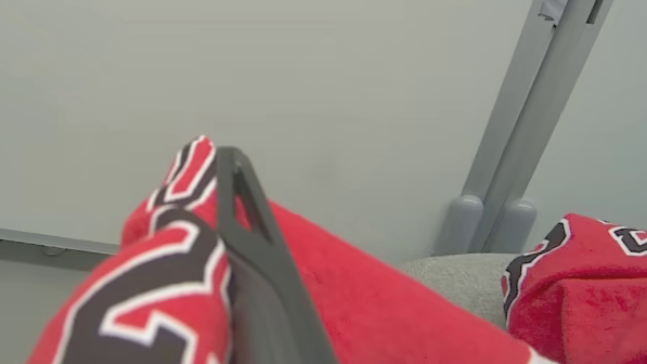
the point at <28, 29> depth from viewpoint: 21.8 in
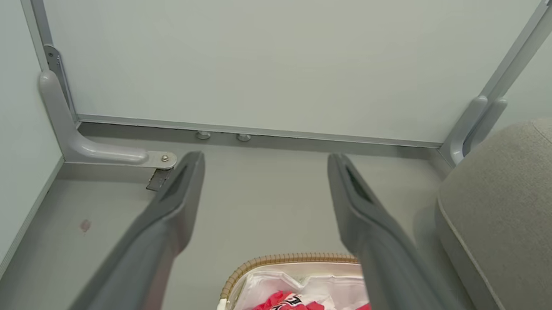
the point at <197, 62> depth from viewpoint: 24.3 in
